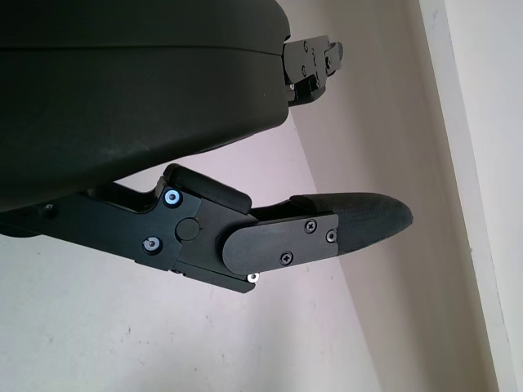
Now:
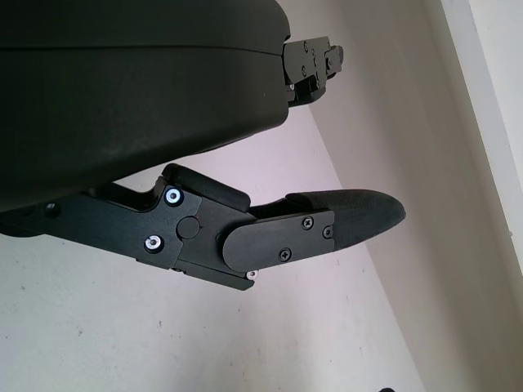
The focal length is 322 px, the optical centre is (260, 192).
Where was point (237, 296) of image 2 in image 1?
[207, 303]
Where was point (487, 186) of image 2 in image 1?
[454, 206]
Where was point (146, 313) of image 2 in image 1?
[117, 320]
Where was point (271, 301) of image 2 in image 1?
[239, 308]
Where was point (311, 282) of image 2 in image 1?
[280, 290]
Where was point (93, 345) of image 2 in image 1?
[63, 352]
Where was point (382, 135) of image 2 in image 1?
[362, 149]
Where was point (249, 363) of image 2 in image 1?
[213, 368]
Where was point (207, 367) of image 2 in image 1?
[171, 372]
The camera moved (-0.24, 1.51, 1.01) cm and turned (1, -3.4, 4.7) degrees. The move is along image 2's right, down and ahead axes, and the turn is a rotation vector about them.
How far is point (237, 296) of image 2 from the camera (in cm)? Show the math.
Match in image 1: (207, 303)
Lens distortion: small
With the camera's turn undone = (207, 303) rotated by (-1, 3.4, -4.7) degrees = (236, 312)
Shift in y = 312 - 296 = 16 px
Pixels from centre = 312 - 192 = 120 px
Depth = (focal length * move down - pixels from centre * move ahead) / shift = (322 * 1.51 - 120 * 1.01) / 16 = (486.22 - 121.2) / 16 = 365.02 / 16 = 22.8 cm
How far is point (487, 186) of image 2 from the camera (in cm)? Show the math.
Match in image 1: (454, 206)
Lens distortion: small
With the camera's turn undone = (454, 206) rotated by (-1, 3.4, -4.7) degrees = (482, 195)
Shift in y = 195 - 186 = 9 px, too small to triangulate
Depth ≈ 50.3 cm
